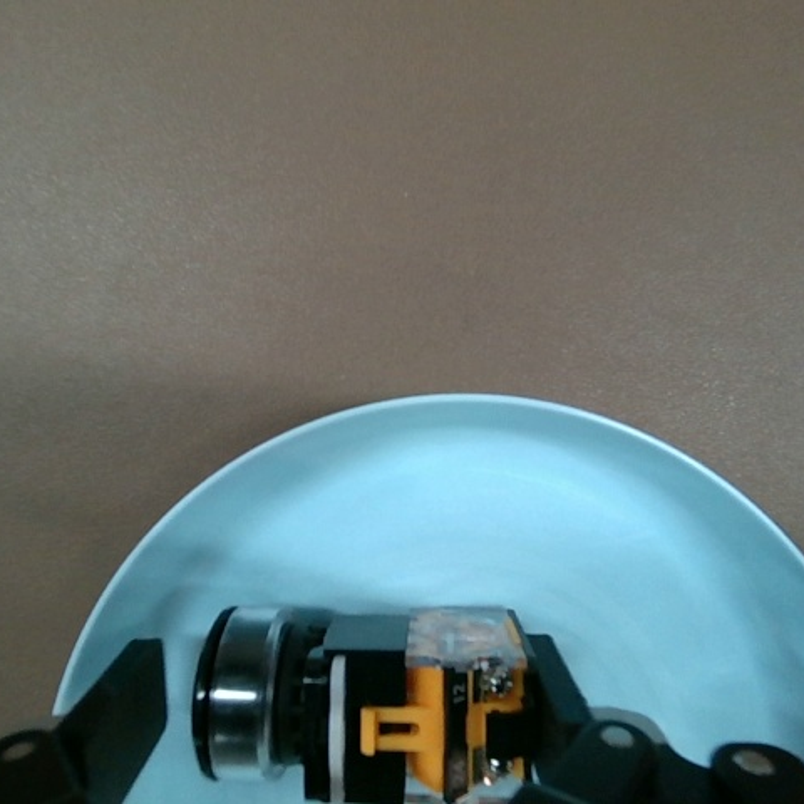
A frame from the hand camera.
Do I correct left or right to get aligned with the light blue plate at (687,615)?
(a) right (b) left
Answer: a
From this vantage point, how far off is the light blue plate?
(a) 91 mm (b) 152 mm
Answer: b
Which direction, up or down in its own view, must the hand go to point right at the light blue plate?
(a) down (b) up
Answer: b
